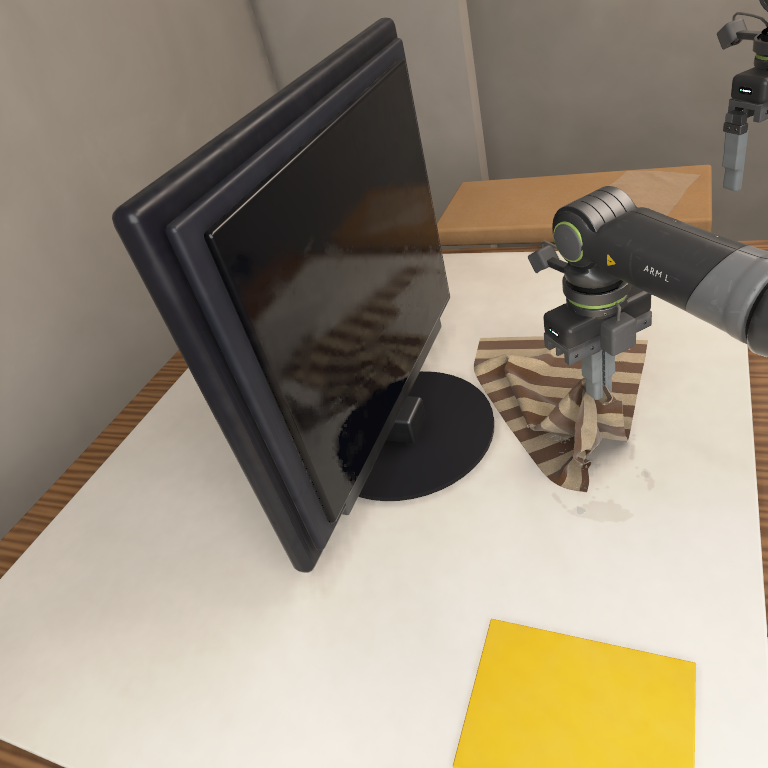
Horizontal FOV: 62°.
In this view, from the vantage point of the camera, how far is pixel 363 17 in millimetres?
1864

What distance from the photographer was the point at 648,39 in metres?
1.92

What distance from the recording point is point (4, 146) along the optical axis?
1274 millimetres

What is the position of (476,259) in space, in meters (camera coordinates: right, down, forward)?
(0.199, -0.268, 1.366)

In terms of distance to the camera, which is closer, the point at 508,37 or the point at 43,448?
the point at 43,448

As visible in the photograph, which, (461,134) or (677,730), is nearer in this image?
(677,730)

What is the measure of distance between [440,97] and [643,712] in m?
1.78

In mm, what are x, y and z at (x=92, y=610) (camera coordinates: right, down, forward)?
(-396, 308, 862)

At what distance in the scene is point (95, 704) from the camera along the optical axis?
2.468ft

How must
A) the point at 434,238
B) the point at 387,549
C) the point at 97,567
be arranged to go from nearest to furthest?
the point at 387,549 → the point at 97,567 → the point at 434,238

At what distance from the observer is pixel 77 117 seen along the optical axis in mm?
1423

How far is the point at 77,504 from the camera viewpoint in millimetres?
1039

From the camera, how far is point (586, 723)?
2.017 feet

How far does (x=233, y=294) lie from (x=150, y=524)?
0.54m

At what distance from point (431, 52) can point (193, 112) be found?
2.328 feet

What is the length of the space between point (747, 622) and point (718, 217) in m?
1.91

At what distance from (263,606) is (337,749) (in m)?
0.21

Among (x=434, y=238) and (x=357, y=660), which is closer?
(x=357, y=660)

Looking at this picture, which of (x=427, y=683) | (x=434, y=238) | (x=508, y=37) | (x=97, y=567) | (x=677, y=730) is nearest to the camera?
(x=677, y=730)

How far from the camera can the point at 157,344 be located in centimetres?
168.6

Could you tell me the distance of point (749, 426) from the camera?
853 mm

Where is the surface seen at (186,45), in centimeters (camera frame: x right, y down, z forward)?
(-53.4, -91.5, 171.6)

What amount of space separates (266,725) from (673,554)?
1.625 ft
